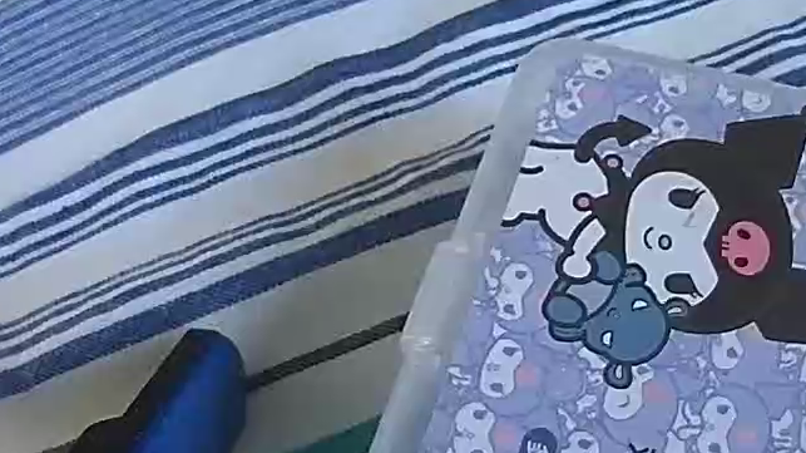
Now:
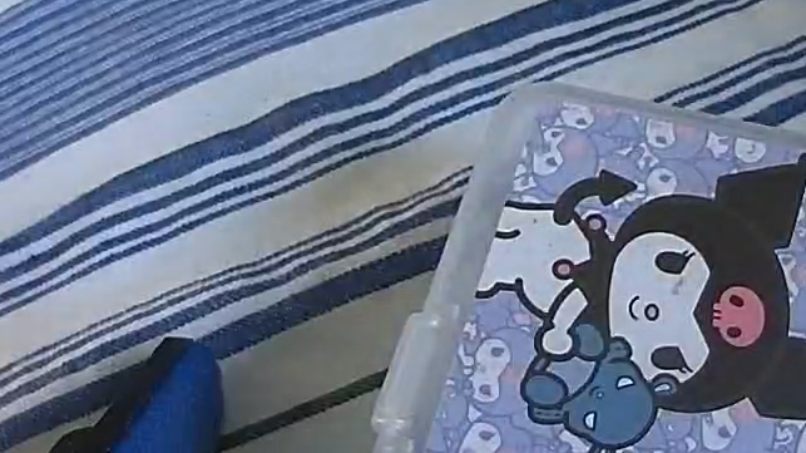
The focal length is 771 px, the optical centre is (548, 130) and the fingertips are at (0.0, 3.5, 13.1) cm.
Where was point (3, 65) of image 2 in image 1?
[36, 32]
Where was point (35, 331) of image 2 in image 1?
[66, 278]
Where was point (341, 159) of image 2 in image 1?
[368, 119]
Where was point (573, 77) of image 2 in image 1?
[591, 41]
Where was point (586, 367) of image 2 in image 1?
[604, 289]
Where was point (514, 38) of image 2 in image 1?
[534, 10]
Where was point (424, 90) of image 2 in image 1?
[448, 57]
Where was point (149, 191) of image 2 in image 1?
[182, 146]
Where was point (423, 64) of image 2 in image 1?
[446, 33]
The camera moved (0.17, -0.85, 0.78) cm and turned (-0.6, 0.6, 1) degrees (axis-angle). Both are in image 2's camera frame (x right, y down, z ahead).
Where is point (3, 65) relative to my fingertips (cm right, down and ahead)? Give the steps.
Match in image 1: (36, 32)
Lens distortion: too large to triangulate
Depth ≈ 15.4 cm
Right of the camera ≈ -13.3 cm
Down from the camera ≈ -1.6 cm
Offset = (right, down, depth) - fingertips = (-13.3, -1.6, 15.4) - (0.0, 3.5, 13.1) = (-13.3, -5.1, 2.3) cm
Between the fingers? no
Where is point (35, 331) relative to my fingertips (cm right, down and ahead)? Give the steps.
Match in image 1: (66, 278)
Lens distortion: too large to triangulate
Depth ≈ 11.7 cm
Right of the camera ≈ -9.5 cm
Down from the camera ≈ 3.8 cm
Offset = (right, down, depth) - fingertips = (-9.5, 3.8, 11.7) - (0.0, 3.5, 13.1) = (-9.5, 0.3, -1.4) cm
Between the fingers? no
